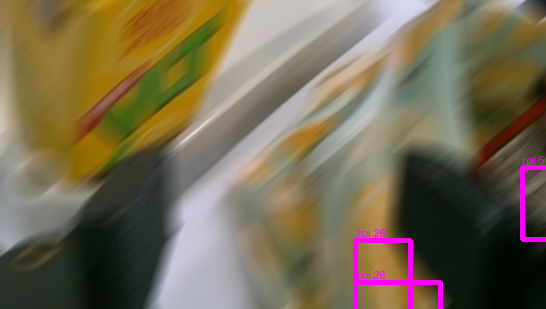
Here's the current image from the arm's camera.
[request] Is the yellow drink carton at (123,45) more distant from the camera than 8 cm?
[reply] yep
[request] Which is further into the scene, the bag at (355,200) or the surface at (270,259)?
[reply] surface at (270,259)
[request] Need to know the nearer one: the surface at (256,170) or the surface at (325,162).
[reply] surface at (325,162)
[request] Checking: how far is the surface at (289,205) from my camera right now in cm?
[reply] 17.4
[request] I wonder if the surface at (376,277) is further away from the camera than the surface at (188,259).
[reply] nope
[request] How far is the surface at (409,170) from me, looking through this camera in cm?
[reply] 9.6
